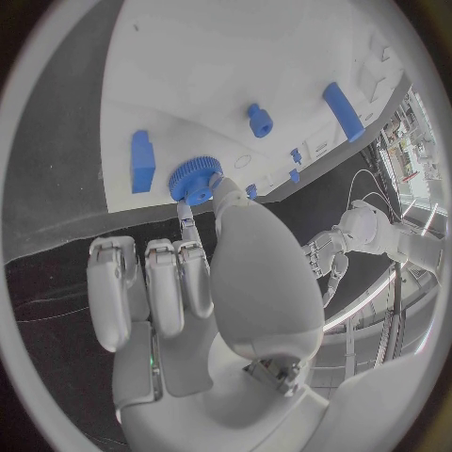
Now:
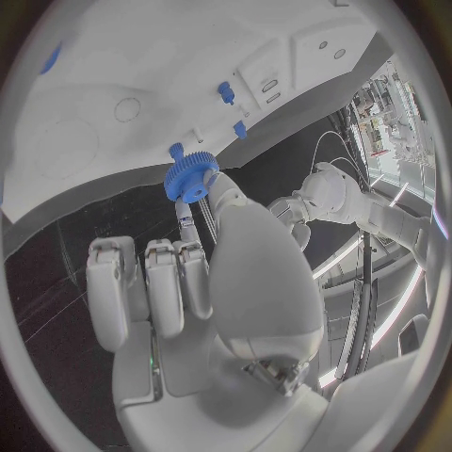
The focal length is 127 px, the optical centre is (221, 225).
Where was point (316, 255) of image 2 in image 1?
[350, 291]
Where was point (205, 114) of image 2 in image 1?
[278, 166]
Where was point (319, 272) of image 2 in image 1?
[352, 311]
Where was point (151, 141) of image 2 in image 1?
[240, 181]
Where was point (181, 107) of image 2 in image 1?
[268, 162]
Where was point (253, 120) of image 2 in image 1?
[304, 166]
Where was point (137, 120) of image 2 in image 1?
[243, 167]
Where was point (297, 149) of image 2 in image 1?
[333, 184]
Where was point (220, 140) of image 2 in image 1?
[278, 182]
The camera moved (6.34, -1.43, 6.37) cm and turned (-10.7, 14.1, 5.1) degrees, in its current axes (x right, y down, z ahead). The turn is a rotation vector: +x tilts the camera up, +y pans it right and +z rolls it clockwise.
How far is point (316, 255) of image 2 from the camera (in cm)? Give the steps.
Match in image 1: (350, 291)
Lens distortion: too large to triangulate
Depth by eye ≈ 103.3 cm
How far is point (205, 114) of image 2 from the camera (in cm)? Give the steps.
Match in image 1: (278, 166)
Lens distortion: too large to triangulate
Depth by eye ≈ 14.6 cm
